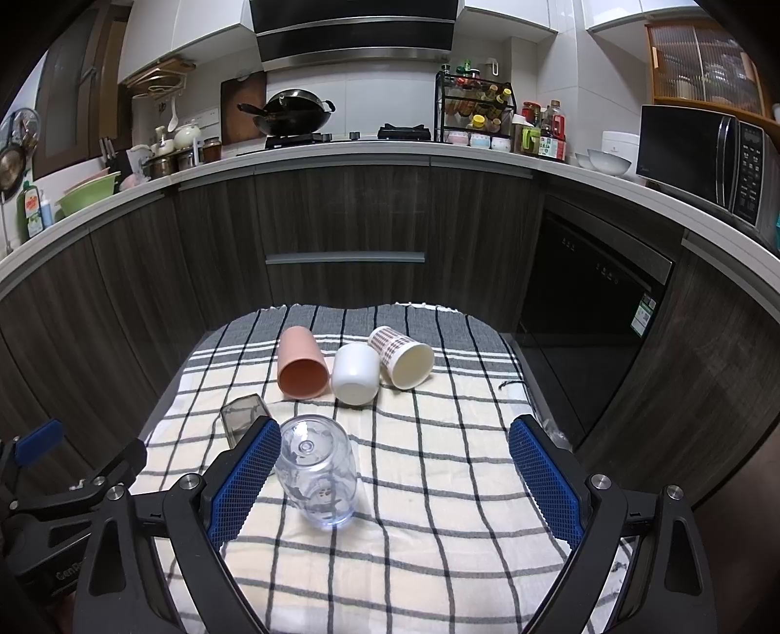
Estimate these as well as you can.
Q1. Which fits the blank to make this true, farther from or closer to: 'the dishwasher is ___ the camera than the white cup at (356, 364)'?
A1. farther from

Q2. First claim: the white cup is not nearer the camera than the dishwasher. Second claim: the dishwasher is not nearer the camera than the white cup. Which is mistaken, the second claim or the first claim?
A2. the first claim

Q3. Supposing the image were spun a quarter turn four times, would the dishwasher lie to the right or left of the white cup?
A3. right

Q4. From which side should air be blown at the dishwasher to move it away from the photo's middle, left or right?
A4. left

